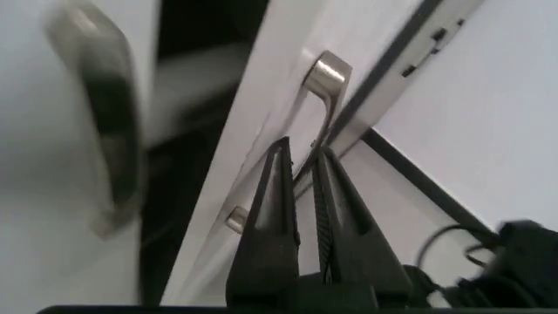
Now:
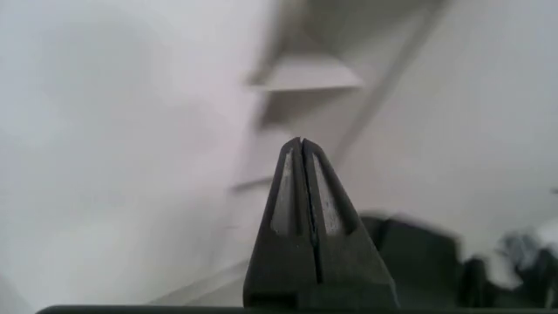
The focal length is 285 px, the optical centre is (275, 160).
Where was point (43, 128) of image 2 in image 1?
out of view
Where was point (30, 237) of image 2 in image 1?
out of view
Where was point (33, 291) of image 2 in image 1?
out of view
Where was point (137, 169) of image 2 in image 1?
out of view
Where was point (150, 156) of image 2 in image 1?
out of view
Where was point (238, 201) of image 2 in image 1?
out of view
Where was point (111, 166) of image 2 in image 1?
out of view
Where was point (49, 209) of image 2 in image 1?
out of view
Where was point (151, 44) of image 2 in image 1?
out of view
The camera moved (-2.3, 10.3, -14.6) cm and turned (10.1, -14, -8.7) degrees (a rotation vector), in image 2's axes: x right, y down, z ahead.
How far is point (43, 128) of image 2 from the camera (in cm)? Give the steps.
In image 1: out of view, so can't triangulate
Estimated depth ≈ 16.0 cm
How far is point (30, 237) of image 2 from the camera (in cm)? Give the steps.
In image 1: out of view, so can't triangulate
Estimated depth ≈ 19.4 cm
